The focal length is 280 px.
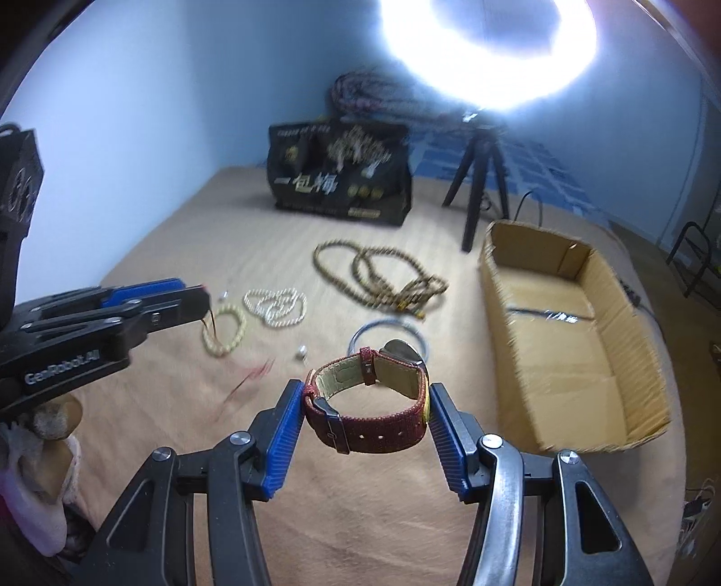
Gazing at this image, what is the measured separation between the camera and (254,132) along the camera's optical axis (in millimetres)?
656

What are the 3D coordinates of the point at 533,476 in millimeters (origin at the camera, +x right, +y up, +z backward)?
(51, -49, -61)

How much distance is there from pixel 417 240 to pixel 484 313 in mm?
150

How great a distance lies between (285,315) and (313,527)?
20.9 cm

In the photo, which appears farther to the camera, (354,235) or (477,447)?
(354,235)

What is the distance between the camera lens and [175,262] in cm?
36.9

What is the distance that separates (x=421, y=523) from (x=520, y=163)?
996 millimetres

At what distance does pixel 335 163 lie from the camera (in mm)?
374

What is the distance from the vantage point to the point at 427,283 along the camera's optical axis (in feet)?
1.015

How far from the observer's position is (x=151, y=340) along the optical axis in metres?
0.270

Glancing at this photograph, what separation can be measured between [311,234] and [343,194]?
79 millimetres

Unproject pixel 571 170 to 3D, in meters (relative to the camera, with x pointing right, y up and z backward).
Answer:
(1.239, 0.849, -1.127)

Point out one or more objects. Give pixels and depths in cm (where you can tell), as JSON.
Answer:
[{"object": "loose pearl", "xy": [301, 352], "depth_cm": 25.2}, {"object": "white pearl strand", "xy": [277, 307]}, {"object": "open cardboard box", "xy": [568, 343], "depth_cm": 24.2}, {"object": "black bag", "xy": [343, 174], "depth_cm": 37.9}, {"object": "thin metal bangle", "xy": [388, 336]}, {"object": "pale bead bracelet", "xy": [223, 331]}]

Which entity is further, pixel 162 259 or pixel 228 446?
pixel 162 259

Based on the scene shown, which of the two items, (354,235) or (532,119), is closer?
(354,235)

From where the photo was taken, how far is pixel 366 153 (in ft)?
1.153

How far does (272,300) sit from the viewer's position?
1.002ft

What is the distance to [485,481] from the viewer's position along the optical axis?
63mm
